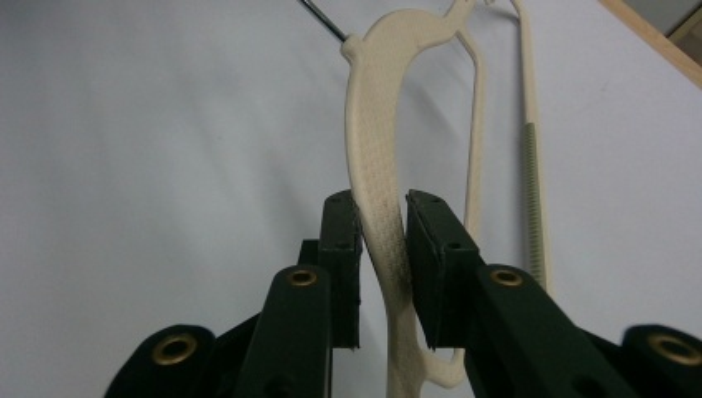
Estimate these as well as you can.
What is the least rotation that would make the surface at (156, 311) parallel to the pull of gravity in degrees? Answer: 90
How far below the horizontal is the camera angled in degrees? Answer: 57
